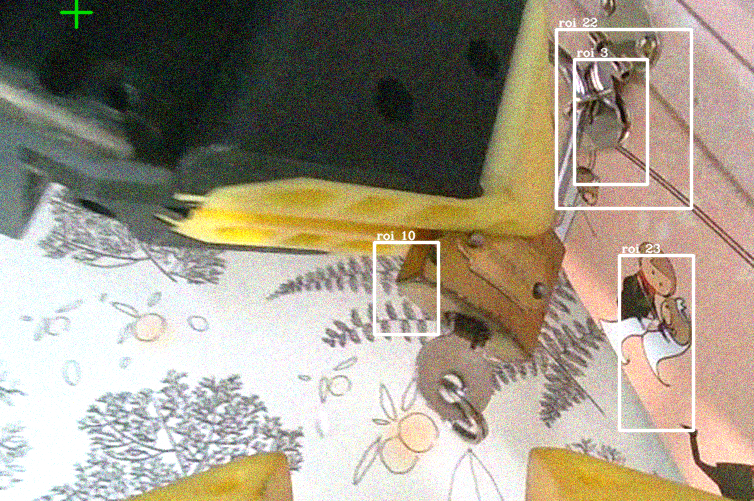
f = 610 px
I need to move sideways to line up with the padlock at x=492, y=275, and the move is 1.5 cm to the right.
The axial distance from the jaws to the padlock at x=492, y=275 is 2.6 cm.
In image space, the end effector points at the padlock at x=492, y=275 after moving up.
